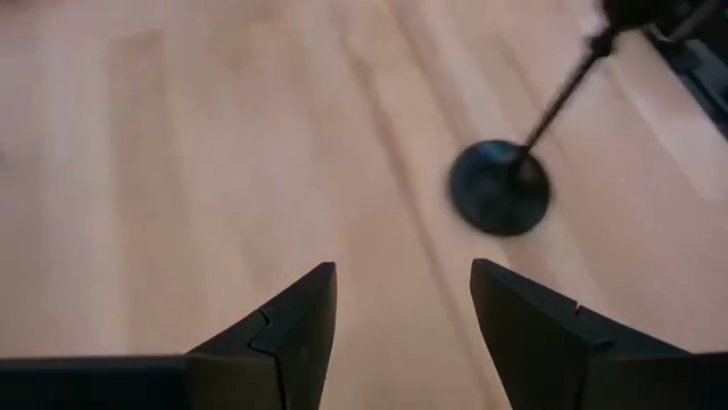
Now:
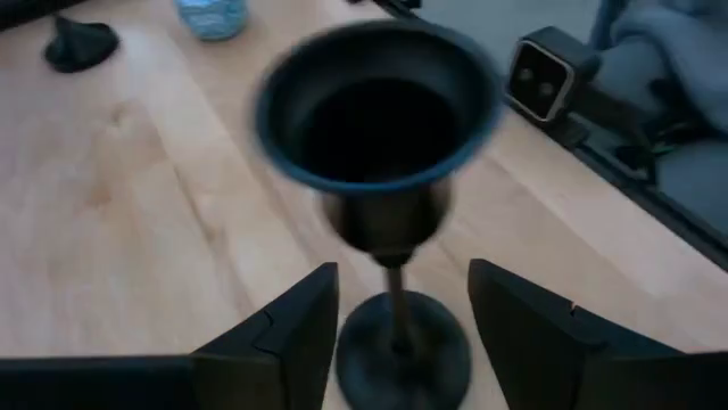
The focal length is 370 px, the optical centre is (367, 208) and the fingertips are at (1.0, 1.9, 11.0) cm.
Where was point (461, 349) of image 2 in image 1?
[546, 193]
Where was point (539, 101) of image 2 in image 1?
[669, 21]
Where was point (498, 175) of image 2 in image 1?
[608, 82]
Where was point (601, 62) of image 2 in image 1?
out of view
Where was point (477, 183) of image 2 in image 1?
[592, 88]
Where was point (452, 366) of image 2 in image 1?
[538, 200]
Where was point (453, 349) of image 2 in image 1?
[541, 190]
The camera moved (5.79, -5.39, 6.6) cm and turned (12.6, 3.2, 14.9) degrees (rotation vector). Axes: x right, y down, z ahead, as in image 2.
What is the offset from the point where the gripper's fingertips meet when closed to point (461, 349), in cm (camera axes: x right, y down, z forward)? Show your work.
Match in image 1: (546, 193)
Lens distortion: small
Without the rotation = (546, 193) rotated by (-12.6, -3.2, -14.9) degrees = (522, 231)
Shift in y = 231 - 349 = -118 px
Pixels from centre = 231 - 208 = 23 px
Depth = (focal length * move down - pixels from centre * move ahead) / shift = (370 * (-5.39) - 23 * 6.6) / (-118) = (-1994.3 - 151.8) / (-118) = -2146.1 / (-118) = 18.2 cm
Right of the camera = (x - centre x) * depth / focal length = (461 - 367) * 18.2 / 370 = 4.6 cm
Down from the camera = (y - centre y) * depth / focal length = (349 - 208) * 18.2 / 370 = 6.9 cm
From the fingertips = (right, down, depth) - fingertips = (4.6, 6.9, 18.2) - (1.0, 1.9, 11.0) = (3.6, 5.0, 7.2) cm
Between the fingers? no
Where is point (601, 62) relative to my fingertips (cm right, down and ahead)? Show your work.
Match in image 1: out of view, so can't triangulate
Estimated depth ~ 22.4 cm
Right of the camera ~ 14.4 cm
Down from the camera ~ -9.0 cm
From the fingertips = (right, down, depth) - fingertips = (14.4, -9.0, 22.4) - (1.0, 1.9, 11.0) = (13.4, -10.9, 11.4) cm
Between the fingers? no
